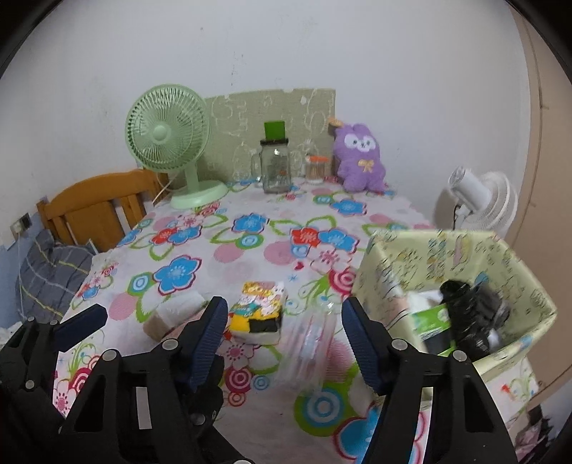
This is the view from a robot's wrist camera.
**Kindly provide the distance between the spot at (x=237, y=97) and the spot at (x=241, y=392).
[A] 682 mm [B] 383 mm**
A

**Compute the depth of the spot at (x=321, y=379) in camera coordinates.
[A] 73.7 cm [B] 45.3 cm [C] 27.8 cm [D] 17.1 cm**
D

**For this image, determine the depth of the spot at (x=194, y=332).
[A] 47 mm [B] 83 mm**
B

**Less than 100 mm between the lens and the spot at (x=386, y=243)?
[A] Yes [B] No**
B

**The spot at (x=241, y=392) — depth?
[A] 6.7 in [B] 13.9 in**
A

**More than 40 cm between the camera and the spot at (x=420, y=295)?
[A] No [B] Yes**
A

